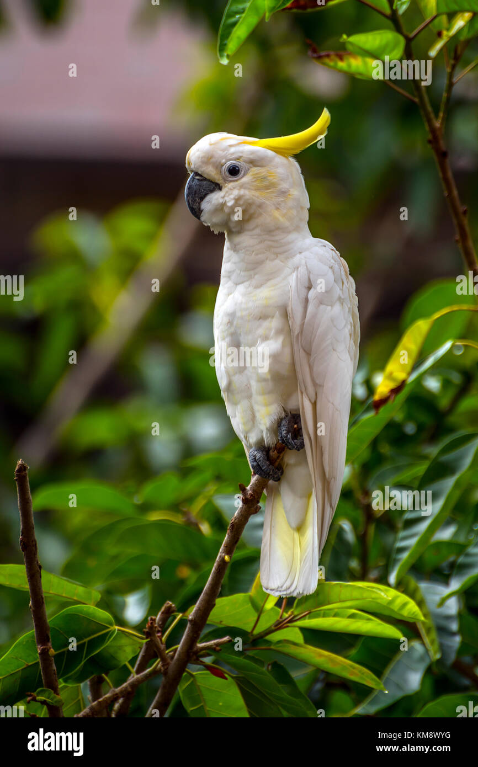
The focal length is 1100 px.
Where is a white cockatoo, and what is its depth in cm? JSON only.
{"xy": [281, 339], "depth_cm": 89.2}
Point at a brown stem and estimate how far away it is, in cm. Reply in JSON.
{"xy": [211, 590], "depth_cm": 83.9}
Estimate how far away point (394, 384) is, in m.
0.96
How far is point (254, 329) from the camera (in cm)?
90.1
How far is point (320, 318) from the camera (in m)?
0.89
